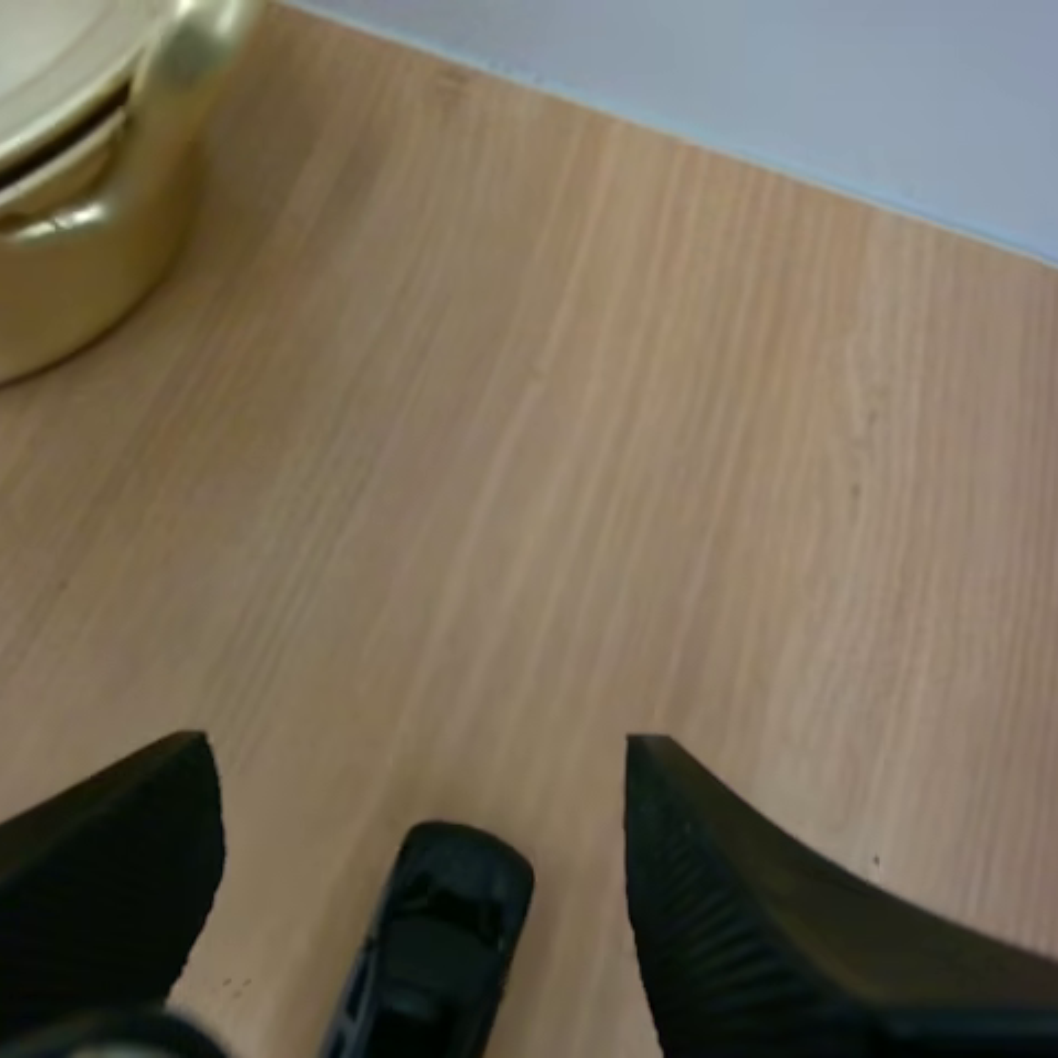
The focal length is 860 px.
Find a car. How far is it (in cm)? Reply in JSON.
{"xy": [437, 929], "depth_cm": 15.3}
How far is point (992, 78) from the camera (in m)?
0.21
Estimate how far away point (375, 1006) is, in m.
0.14
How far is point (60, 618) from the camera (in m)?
0.18
